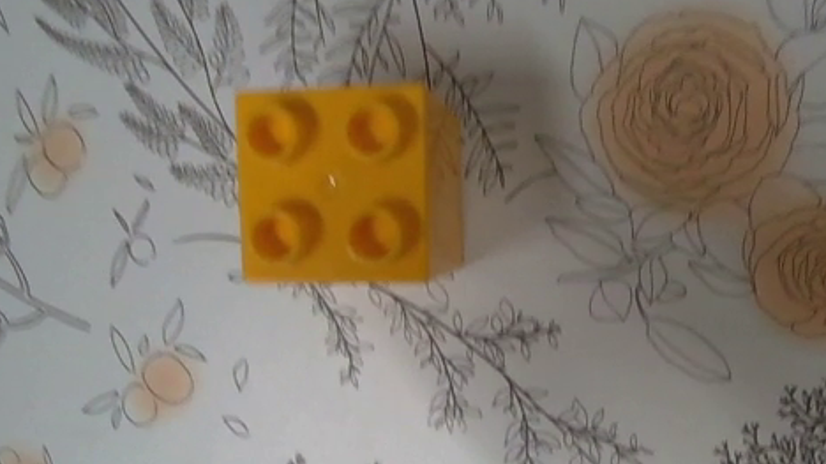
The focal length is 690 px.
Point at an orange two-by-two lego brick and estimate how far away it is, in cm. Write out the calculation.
Pixel: (348, 184)
Edges: (346, 88), (354, 283)
Apparent size = √((354 − 346)² + (283 − 88)²) = 195 px
Real size ≈ 3.1 cm
Distance from the camera = focal length × real size ÷ apparent size = 690 × 3.1 ÷ 195 = 11.0 cm
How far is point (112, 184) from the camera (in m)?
0.15
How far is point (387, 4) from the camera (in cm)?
14.4
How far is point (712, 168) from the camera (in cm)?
14.0
